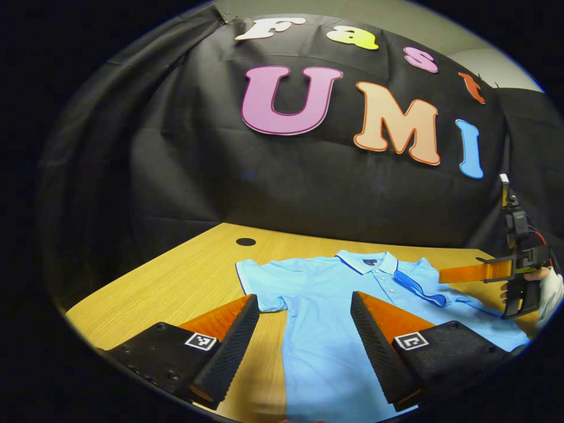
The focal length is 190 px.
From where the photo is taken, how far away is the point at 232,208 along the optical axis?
0.61 m

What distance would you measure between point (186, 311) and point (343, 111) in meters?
0.64

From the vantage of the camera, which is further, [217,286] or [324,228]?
[324,228]

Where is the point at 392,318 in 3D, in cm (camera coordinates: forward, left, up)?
(8.5, -6.7, -7.7)

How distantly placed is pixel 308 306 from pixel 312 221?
366mm

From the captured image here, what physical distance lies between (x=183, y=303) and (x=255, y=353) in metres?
0.13

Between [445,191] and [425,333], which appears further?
[445,191]

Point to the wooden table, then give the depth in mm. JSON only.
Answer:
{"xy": [167, 288], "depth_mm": 233}

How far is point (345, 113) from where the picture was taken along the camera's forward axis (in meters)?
0.47

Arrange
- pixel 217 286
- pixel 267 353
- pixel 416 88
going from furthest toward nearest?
pixel 416 88, pixel 217 286, pixel 267 353

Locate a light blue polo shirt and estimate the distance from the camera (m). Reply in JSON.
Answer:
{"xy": [326, 311], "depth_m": 0.224}

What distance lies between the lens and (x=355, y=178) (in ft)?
1.70

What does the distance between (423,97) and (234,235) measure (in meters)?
0.83

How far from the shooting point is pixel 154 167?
1.777 feet

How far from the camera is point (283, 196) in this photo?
57.0 centimetres

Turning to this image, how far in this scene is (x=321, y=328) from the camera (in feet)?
0.61

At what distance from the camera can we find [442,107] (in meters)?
0.39

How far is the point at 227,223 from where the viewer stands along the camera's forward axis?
62.3cm

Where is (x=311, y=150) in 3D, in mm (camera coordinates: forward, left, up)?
(519, -83, 203)
